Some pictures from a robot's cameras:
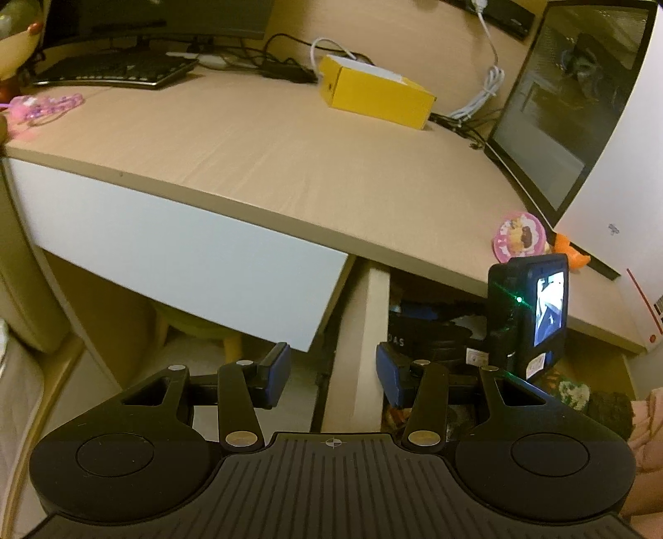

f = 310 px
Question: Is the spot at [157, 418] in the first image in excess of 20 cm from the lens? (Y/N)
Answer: N

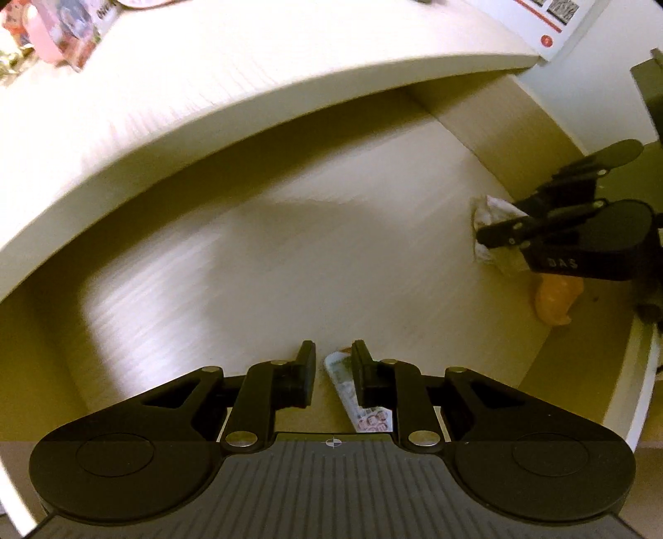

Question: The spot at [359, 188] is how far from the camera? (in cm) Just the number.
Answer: 21.8

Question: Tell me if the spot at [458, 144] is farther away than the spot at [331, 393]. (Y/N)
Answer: Y

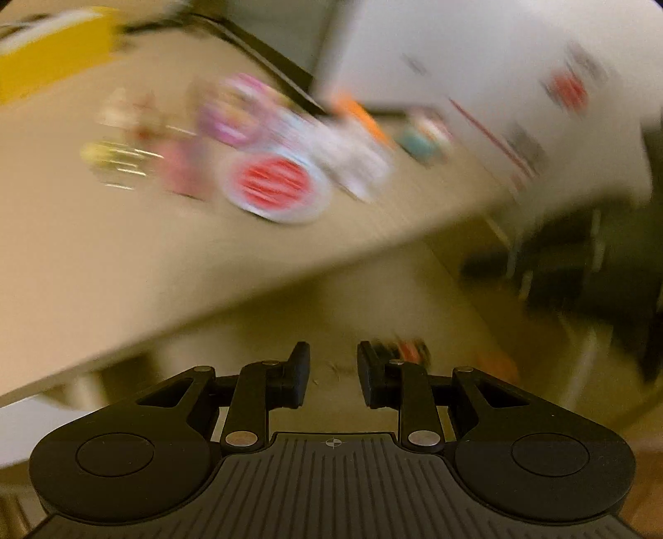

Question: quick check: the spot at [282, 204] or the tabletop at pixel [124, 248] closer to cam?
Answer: tabletop at pixel [124, 248]

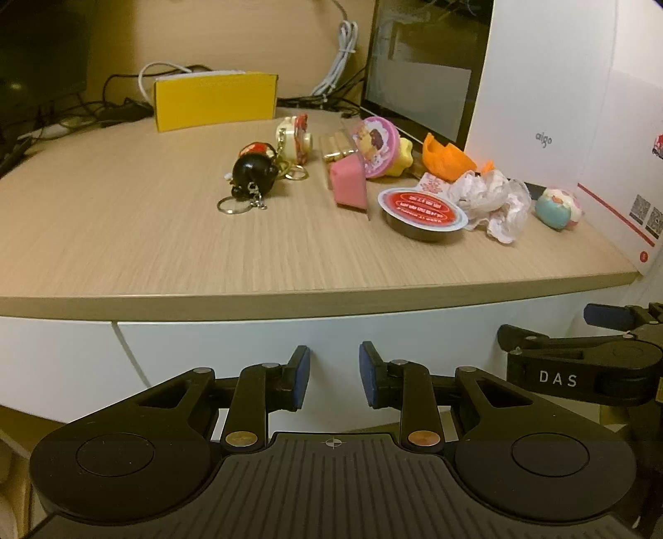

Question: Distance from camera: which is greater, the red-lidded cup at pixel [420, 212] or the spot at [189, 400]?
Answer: red-lidded cup at pixel [420, 212]

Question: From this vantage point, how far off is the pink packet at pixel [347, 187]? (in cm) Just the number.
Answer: 19.7

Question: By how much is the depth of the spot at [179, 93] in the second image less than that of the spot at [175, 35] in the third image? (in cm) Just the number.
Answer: 26.7

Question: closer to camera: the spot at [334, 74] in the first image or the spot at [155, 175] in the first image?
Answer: spot at [155, 175] in the first image

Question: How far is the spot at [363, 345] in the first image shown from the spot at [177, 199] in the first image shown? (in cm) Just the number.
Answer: 18.4

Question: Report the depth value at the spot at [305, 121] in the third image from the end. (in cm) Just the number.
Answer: 22.9

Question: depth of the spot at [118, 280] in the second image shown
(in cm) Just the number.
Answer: 15.3

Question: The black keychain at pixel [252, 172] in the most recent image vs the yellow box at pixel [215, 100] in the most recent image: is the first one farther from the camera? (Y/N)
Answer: N

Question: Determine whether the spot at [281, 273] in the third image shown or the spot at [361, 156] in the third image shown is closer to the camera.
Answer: spot at [281, 273] in the third image shown

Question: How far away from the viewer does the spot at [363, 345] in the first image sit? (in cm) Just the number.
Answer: 20.5

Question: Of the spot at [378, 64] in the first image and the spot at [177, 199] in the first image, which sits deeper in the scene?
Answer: spot at [378, 64] in the first image

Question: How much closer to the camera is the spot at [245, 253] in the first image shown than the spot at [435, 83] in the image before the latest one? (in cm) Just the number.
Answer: 3.8

